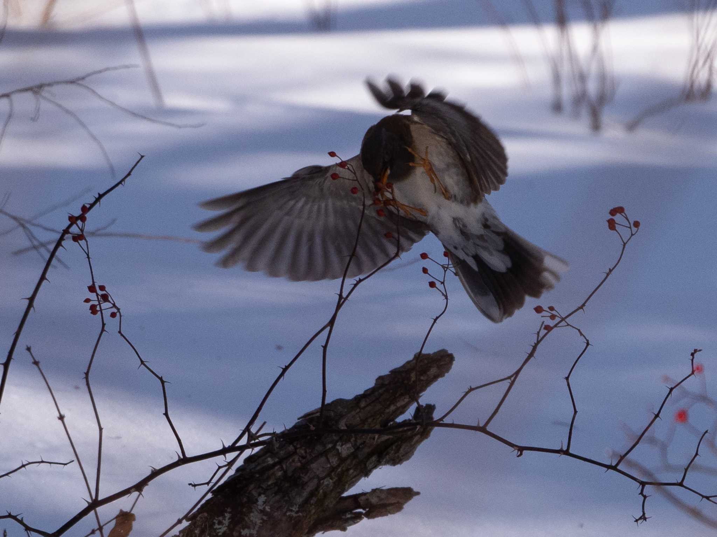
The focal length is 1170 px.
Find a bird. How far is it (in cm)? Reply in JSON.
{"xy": [392, 208], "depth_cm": 89.4}
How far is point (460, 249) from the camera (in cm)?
90.7
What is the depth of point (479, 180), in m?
0.831
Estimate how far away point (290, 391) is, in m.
0.808
